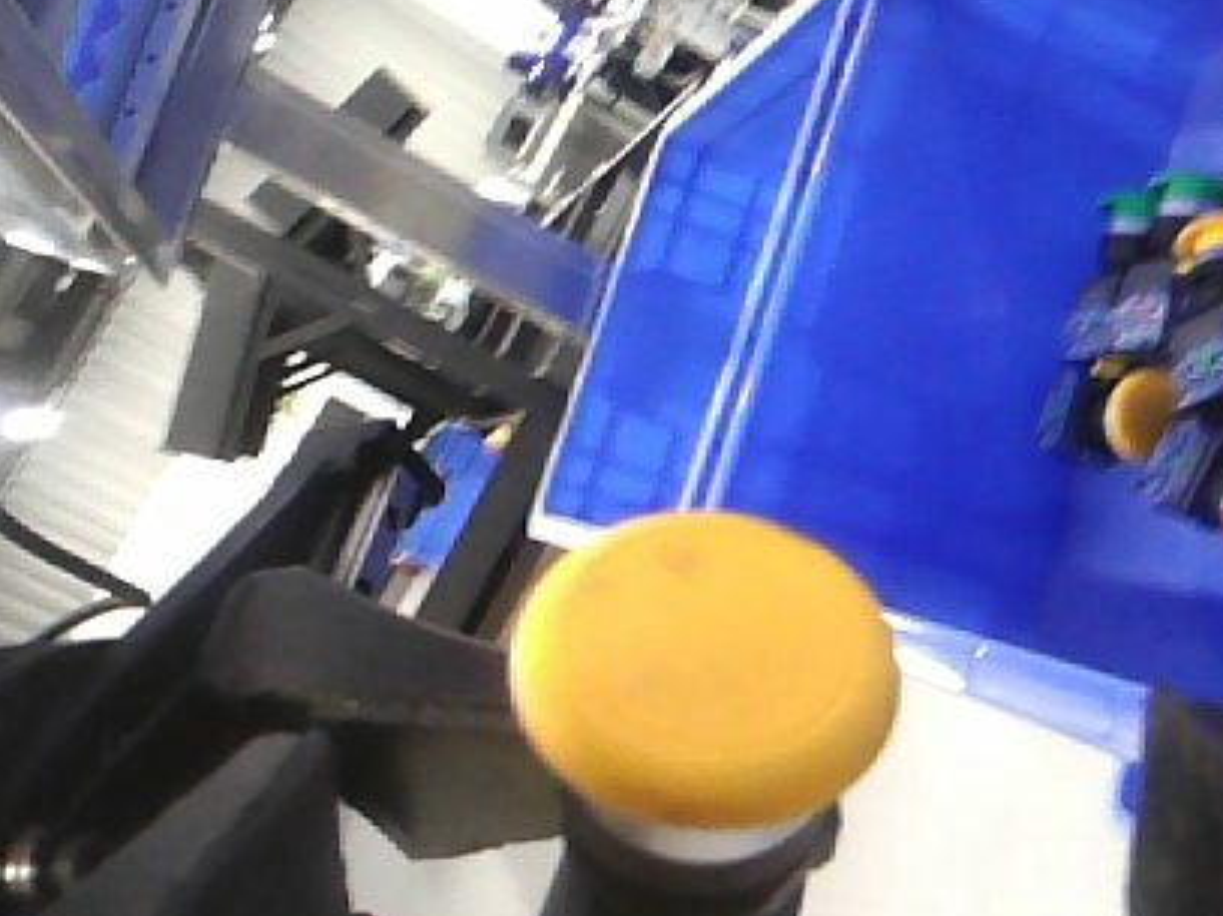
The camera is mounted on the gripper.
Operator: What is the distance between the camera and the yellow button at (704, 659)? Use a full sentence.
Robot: The camera's distance to the yellow button at (704, 659) comes out to 5.6 inches.
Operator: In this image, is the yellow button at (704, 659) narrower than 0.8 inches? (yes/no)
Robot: No
